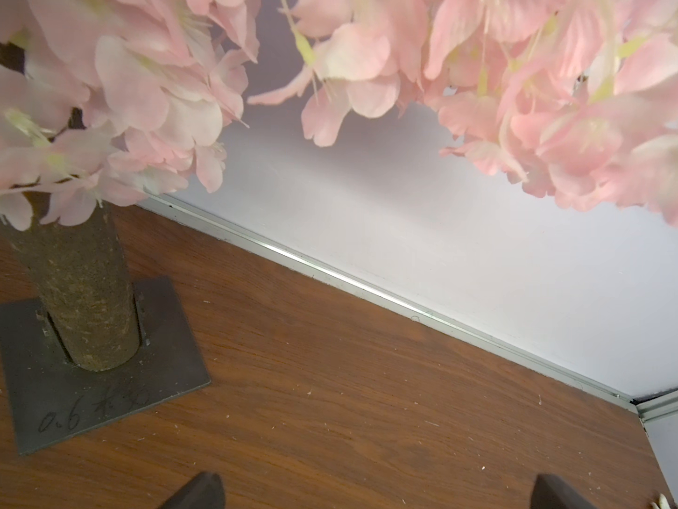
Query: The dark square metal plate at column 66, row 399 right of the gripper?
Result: nope
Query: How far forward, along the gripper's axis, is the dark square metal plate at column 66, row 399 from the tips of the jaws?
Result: about 5.7 inches
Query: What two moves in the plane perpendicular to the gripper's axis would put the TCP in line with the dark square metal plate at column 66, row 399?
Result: 10.7 inches left, 4.5 inches down
